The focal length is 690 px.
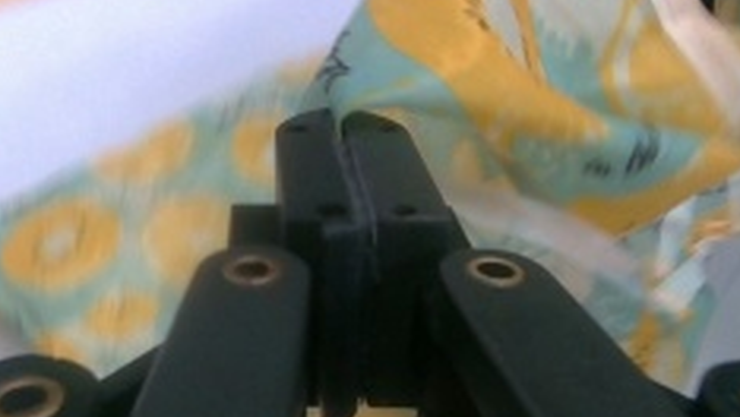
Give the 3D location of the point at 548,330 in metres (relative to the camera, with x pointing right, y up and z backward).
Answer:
(0.018, -0.013, -0.073)

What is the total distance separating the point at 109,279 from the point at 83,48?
0.166 meters

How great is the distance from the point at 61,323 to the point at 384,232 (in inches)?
8.11

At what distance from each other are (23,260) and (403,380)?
8.88 inches

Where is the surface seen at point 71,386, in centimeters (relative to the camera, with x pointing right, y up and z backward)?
(-2.8, -1.7, -6.2)

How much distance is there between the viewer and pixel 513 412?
0.063 meters

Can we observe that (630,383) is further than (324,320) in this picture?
No

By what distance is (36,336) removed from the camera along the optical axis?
24.7 centimetres

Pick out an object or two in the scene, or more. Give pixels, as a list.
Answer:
- fabric (504, 30)

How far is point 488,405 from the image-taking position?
0.225ft

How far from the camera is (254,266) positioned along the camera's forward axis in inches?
3.27

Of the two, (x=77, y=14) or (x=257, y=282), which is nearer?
(x=257, y=282)

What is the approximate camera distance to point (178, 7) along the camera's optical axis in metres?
0.423

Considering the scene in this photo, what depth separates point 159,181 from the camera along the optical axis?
31.3 cm

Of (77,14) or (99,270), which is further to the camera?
(77,14)

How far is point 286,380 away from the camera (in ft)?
0.207

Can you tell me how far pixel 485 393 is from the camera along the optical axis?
0.226 feet

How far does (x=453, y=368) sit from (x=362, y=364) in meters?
0.015
